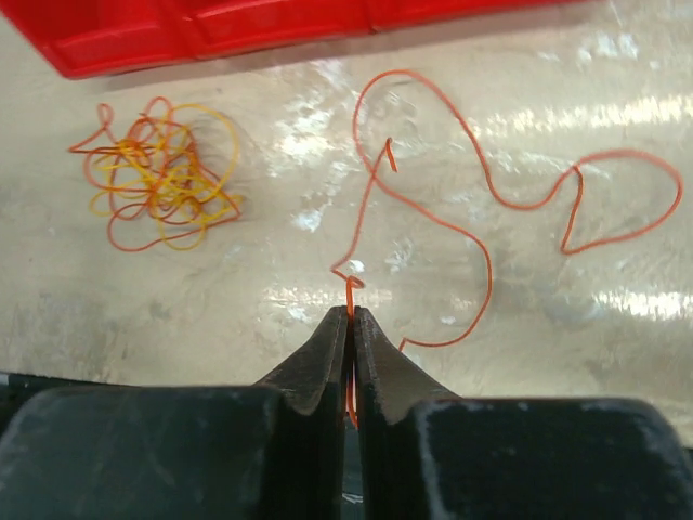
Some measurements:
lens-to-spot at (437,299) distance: 27.9 cm
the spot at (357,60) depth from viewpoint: 27.3 cm
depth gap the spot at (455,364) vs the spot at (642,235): 4.6 cm
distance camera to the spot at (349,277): 29.7 cm
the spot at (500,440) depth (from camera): 3.1 cm
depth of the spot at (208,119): 31.5 cm
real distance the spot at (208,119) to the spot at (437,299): 21.2 cm
